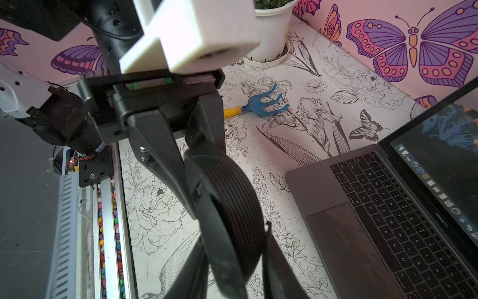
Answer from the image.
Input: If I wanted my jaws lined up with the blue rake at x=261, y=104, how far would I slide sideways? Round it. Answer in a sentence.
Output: That's 3 inches right.
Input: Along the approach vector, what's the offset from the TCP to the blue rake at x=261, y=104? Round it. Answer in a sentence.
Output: The blue rake at x=261, y=104 is 15 inches ahead.
